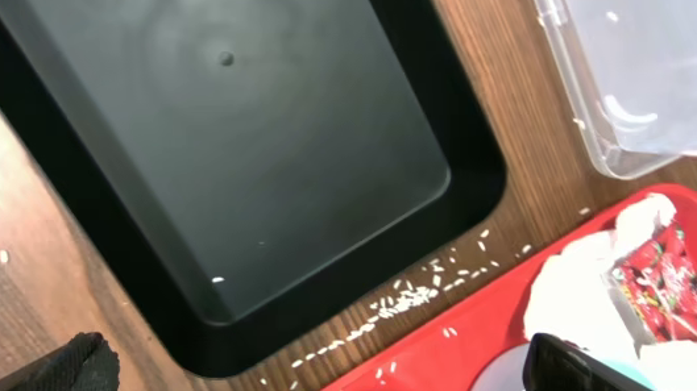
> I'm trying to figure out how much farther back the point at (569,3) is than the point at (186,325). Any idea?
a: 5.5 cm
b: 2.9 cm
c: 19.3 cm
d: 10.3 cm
a
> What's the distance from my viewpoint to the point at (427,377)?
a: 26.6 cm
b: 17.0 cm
a
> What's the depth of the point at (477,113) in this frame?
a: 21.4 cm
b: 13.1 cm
a
